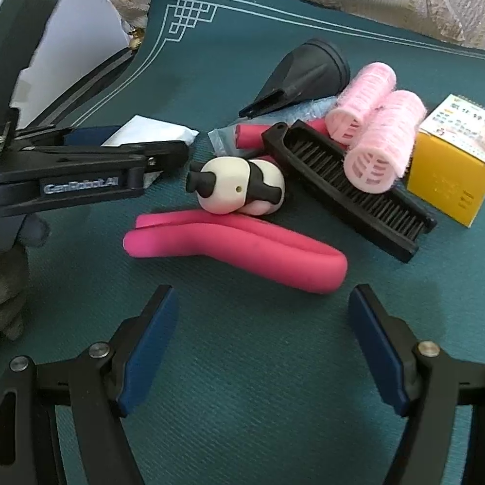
(1) To stack the pink foam roller at column 272, row 252 on top of the pink hair roller at column 378, row 158, which way across the picture must the pink foam roller at column 272, row 252 be moved, left or right?
A) right
B) left
Solution: A) right
(2) To swap the pink hair roller at column 378, row 158 and the pink foam roller at column 272, row 252, which way should someone at the camera slide the pink foam roller at column 272, row 252, left or right?
A) left
B) right
Solution: B) right
(3) If fog creeps into the image from the top edge, which of the pink hair roller at column 378, row 158 or the pink foam roller at column 272, row 252 is swallowed first?
A) the pink hair roller
B) the pink foam roller
Solution: A) the pink hair roller
